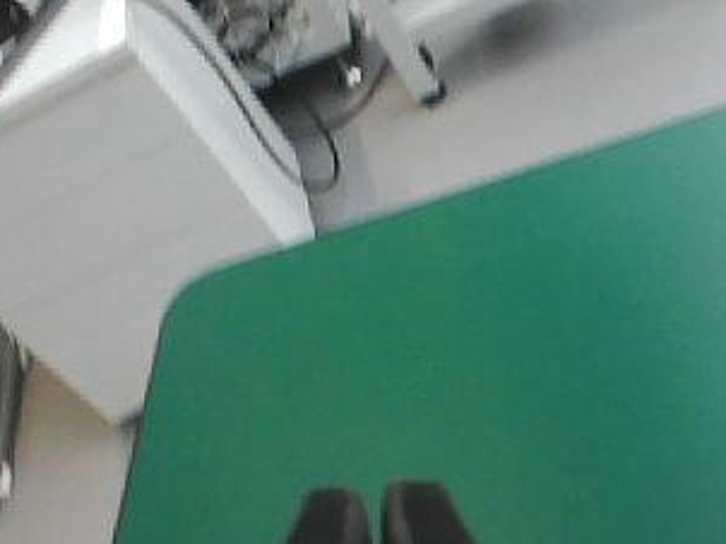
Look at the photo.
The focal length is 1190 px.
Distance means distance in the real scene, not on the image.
How distant is the spot at [292, 160] from the spot at [1, 138]? Roughly is fine.

0.5 metres

Is it more than 2.6 metres from the camera to the white cabinet at [82, 203]?

no

For my depth test, please say which of the spot at [582, 85] and the spot at [457, 314] is the farther object.

the spot at [582, 85]

Need to know the nearer one: the spot at [460, 58] or the spot at [715, 49].

the spot at [715, 49]

Depth to the spot at [1, 138], please. Roughly is fine.

1.4 metres

Give me the direct distance from the spot at [460, 58] to the white cabinet at [82, 203]. Roughly is fine.

0.6 metres

which is nearer, the spot at [292, 160] or the spot at [688, 362]

the spot at [688, 362]

